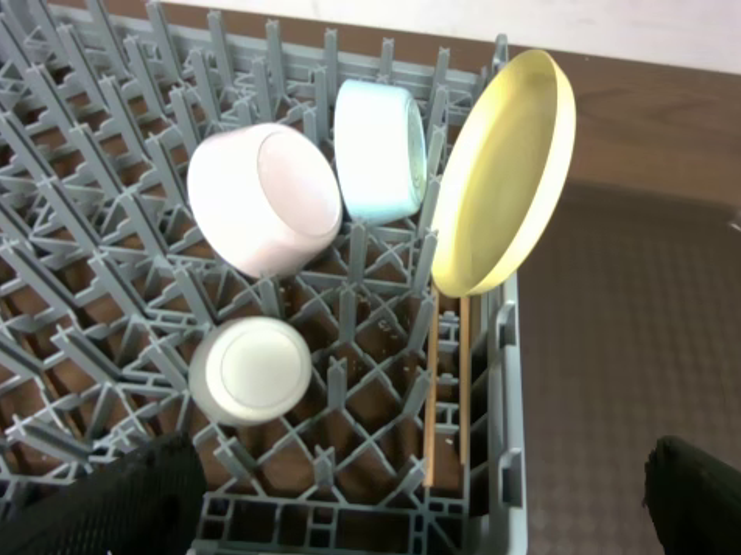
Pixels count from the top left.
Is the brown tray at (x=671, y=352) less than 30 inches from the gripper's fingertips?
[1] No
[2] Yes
[2] Yes
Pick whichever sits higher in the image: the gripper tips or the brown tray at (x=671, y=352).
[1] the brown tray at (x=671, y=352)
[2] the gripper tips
[1] the brown tray at (x=671, y=352)
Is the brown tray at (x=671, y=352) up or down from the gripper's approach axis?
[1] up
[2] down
[2] down
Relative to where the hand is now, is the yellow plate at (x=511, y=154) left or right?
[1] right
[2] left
[1] right
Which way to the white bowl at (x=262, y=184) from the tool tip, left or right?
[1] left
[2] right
[1] left
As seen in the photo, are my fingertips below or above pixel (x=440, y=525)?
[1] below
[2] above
[2] above
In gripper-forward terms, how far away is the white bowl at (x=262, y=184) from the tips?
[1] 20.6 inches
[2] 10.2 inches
[2] 10.2 inches
